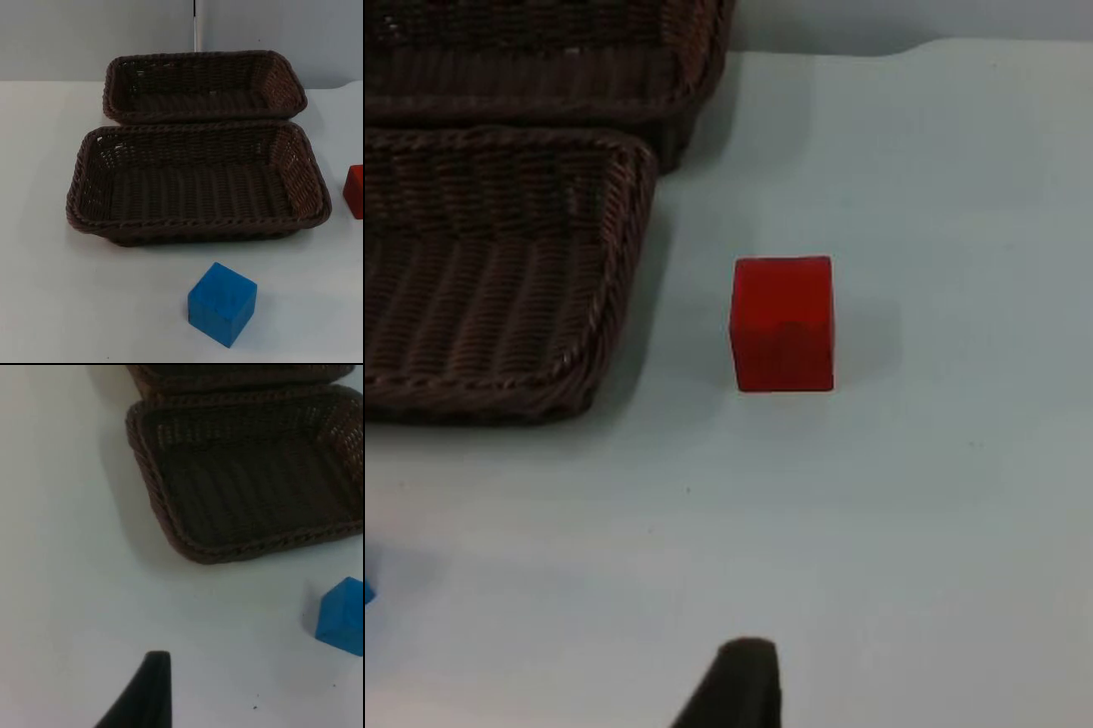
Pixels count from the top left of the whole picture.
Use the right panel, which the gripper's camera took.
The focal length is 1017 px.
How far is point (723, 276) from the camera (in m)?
0.579
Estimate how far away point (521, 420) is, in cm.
49.5
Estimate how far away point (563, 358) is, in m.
0.453
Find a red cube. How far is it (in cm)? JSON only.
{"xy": [781, 325], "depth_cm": 48.3}
